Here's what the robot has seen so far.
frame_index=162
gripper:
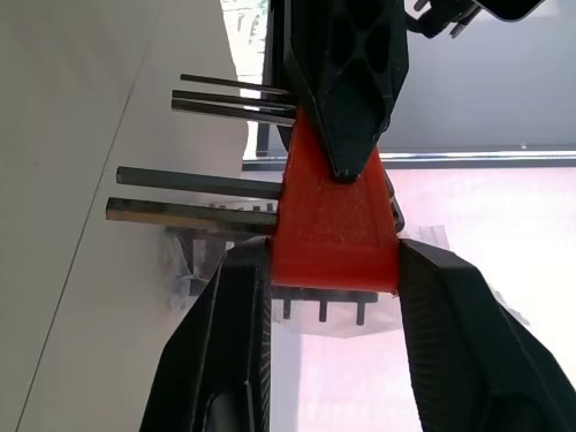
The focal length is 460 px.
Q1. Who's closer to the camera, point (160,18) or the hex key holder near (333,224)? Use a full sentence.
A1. In this photo, of point (160,18) and the hex key holder near (333,224), the one closer to the camera is the hex key holder near (333,224).

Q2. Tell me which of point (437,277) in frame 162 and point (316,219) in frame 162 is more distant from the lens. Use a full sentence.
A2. Of point (437,277) in frame 162 and point (316,219) in frame 162, the one sitting further away is point (316,219) in frame 162.

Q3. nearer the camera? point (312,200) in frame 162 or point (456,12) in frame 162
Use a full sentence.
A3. Of point (312,200) in frame 162 and point (456,12) in frame 162, the camera is closer to point (312,200) in frame 162.

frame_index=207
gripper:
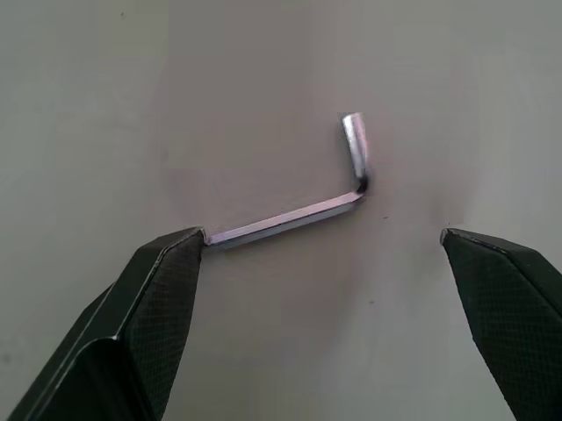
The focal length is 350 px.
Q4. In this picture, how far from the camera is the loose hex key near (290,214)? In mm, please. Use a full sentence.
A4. From the lens, the loose hex key near (290,214) is about 109mm away.

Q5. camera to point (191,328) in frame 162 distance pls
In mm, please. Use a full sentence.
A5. The distance between the lens and point (191,328) in frame 162 is 69mm.

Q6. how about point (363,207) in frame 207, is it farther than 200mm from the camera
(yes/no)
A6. no

